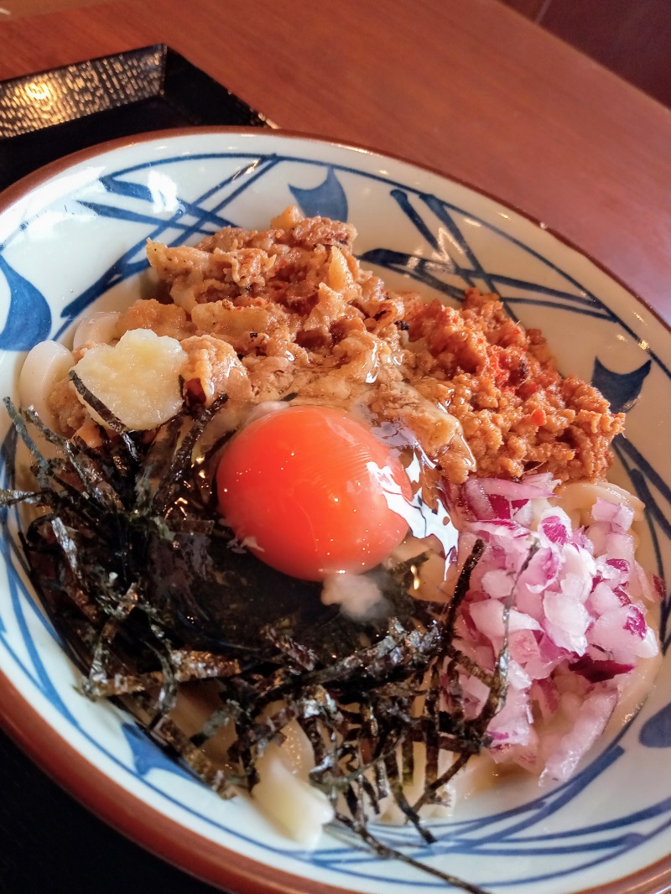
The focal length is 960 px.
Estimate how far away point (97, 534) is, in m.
0.184
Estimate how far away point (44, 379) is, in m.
0.195
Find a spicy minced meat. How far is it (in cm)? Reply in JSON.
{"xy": [364, 351], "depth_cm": 21.5}
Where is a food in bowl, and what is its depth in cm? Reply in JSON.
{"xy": [332, 530], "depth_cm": 19.4}
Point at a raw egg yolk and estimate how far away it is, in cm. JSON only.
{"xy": [313, 491], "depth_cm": 19.4}
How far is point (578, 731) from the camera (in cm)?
18.8
